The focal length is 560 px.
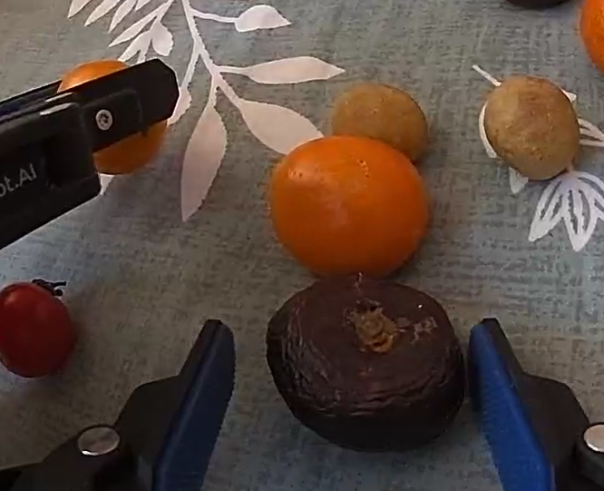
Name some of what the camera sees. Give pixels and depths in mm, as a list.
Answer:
- small red fruit (28, 328): 150 mm
- dark wrinkled fruit (367, 366): 105 mm

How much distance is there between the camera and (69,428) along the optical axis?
0.149 metres

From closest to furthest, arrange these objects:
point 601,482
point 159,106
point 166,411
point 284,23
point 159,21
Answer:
point 601,482 → point 166,411 → point 159,106 → point 284,23 → point 159,21

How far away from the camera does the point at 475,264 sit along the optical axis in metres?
0.140

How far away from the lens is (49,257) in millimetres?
191

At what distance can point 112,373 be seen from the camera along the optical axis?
0.507 feet

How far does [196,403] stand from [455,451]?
5.7 centimetres

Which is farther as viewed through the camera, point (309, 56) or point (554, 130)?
point (309, 56)

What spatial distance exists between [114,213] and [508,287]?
0.440 feet

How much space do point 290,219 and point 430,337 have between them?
0.047 metres

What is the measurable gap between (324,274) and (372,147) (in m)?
0.034

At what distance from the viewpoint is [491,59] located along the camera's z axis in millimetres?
175

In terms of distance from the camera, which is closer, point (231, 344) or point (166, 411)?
point (166, 411)

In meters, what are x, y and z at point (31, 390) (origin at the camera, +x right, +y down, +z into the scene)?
(-0.087, 0.048, 0.161)

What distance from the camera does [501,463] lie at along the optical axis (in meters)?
0.090

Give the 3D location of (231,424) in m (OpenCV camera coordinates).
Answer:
(-0.018, 0.044, 0.133)

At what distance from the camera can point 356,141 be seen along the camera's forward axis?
0.139 meters

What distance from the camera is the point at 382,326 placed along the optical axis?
0.112m
